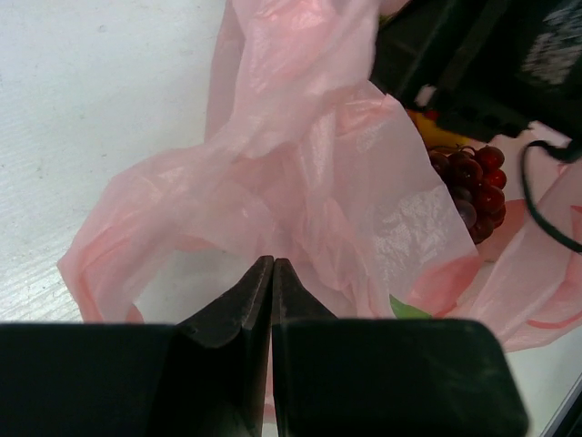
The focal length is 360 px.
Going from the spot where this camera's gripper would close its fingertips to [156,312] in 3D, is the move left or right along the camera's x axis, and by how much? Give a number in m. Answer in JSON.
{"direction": "left", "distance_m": 0.069}

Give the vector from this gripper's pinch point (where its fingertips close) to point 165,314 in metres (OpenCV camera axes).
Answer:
(-0.065, 0.035, 0.055)

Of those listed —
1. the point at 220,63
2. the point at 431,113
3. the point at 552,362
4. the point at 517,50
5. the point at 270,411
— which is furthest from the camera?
the point at 552,362

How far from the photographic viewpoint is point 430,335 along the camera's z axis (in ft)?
0.108

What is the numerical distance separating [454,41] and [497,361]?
0.170 metres

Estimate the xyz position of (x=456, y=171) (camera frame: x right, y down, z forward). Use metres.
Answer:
(0.117, -0.036, 0.245)

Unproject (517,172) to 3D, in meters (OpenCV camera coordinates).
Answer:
(0.199, -0.044, 0.304)

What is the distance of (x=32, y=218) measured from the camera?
0.615ft

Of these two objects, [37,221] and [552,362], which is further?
[552,362]

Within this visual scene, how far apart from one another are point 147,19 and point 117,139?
0.289 feet

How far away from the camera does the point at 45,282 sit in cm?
18.4

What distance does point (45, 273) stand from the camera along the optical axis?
18.5 cm

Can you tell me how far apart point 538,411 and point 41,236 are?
0.392 meters

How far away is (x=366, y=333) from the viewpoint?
0.109ft

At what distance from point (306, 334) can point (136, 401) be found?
0.051 feet

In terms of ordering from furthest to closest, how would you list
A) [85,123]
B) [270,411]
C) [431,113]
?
[85,123] > [431,113] > [270,411]

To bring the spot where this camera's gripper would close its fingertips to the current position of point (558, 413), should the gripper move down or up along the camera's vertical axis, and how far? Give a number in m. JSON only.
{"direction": "down", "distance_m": 0.147}

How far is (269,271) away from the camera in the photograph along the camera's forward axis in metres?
0.129

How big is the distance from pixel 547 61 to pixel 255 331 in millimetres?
146

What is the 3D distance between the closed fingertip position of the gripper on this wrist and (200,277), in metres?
0.083

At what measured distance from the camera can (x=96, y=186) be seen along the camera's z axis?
0.664 ft

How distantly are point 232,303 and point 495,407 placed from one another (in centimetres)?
7.5

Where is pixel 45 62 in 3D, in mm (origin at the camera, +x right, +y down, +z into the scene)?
(-141, -94, 205)

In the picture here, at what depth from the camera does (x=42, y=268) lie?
185mm

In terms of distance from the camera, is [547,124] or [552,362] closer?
[547,124]

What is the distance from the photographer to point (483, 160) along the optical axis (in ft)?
0.840
